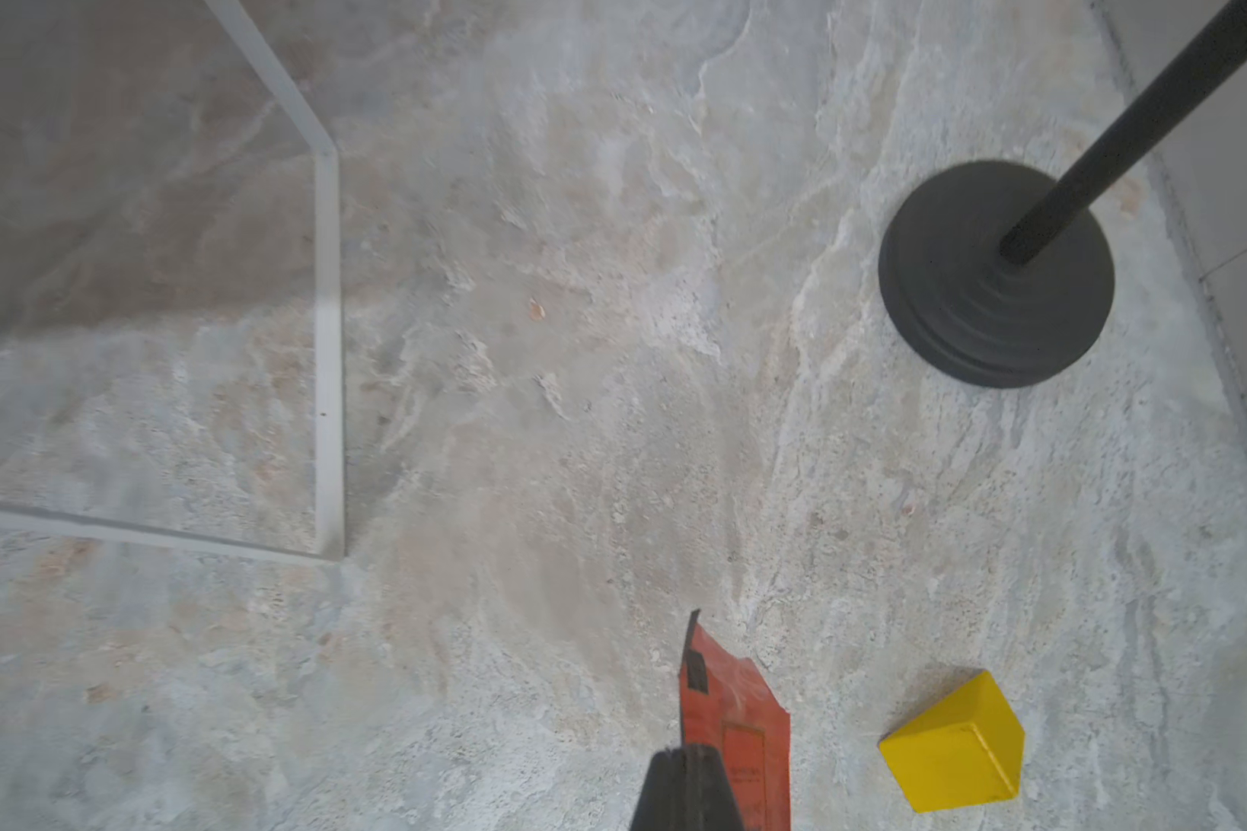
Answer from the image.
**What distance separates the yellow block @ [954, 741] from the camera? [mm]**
about 197 mm

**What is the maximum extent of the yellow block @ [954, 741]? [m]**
about 0.054 m

